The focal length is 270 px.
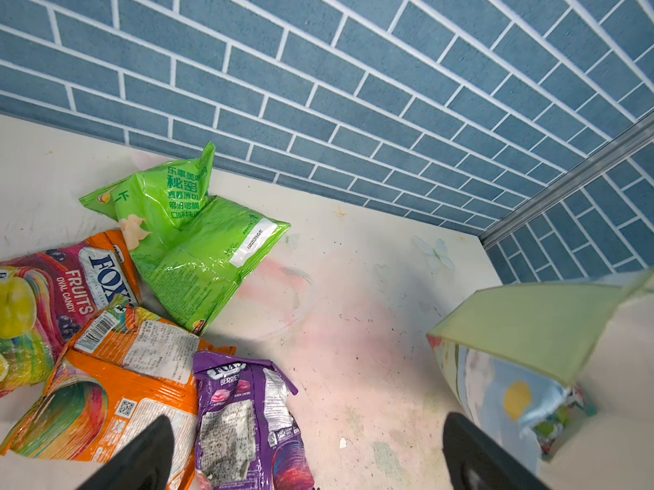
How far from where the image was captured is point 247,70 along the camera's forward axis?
38.1 cm

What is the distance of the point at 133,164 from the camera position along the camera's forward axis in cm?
38.5

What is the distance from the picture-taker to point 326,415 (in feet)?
1.097

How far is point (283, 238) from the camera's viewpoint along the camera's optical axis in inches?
17.62

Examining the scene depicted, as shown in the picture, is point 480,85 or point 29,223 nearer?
point 29,223

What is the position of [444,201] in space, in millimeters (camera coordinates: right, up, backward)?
(279, 95, -688)

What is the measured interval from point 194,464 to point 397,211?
0.598 m

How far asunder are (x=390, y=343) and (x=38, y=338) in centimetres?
42.4

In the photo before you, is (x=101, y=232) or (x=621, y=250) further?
(x=621, y=250)

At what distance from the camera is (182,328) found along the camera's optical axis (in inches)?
11.27

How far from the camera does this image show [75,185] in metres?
0.330

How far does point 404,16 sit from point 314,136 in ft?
0.604

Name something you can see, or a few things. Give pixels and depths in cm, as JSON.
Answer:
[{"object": "green packet", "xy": [188, 237], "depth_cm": 28.8}, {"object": "purple packet", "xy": [240, 415], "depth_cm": 24.0}, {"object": "fruit packet", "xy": [18, 314], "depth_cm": 20.9}, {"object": "orange-and-white packet", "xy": [124, 373], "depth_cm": 21.9}]

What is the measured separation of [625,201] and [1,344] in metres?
0.972

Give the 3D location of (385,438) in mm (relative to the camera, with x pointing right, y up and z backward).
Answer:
(77, -241, -357)

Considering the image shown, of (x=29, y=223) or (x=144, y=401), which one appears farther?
(x=29, y=223)

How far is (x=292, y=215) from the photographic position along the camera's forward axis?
19.09 inches

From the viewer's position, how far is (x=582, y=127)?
0.580 meters
